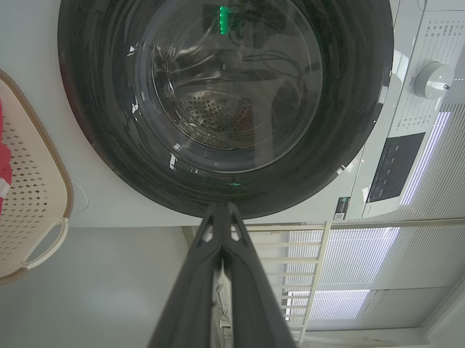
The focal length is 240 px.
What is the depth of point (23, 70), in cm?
35.7
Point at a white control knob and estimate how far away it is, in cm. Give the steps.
Pixel: (434, 79)
Edges: (425, 97), (442, 64)
Size in pixels = √((442 − 425)² + (97 − 64)²) = 37 px
Actual size ≈ 5.1 cm
Depth = focal length × actual size / size in pixels = 240 × 5.1 / 37 = 33.1 cm
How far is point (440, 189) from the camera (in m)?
1.370
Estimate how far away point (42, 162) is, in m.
0.410
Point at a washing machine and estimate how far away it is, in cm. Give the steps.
Pixel: (255, 103)
Edges: (73, 113), (438, 113)
Size in pixels = 438 − 73 = 365 px
Actual size ≈ 59.5 cm
Depth = focal length × actual size / size in pixels = 240 × 59.5 / 365 = 39.1 cm
